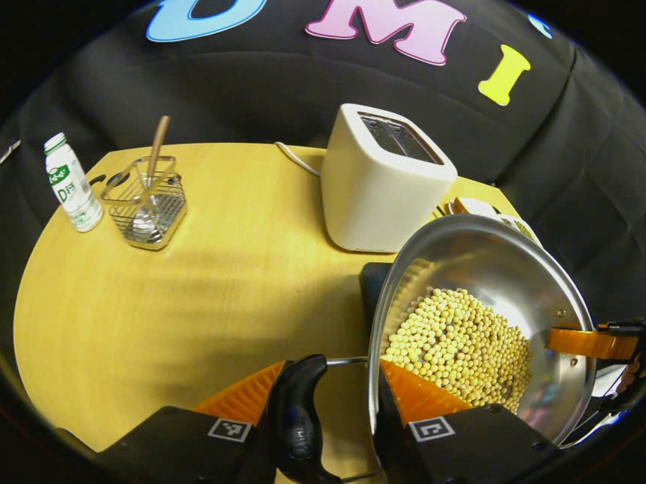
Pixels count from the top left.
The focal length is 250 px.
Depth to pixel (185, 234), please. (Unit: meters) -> 0.310
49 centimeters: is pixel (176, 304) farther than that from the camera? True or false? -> false
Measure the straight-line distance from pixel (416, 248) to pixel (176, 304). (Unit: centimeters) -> 26.2
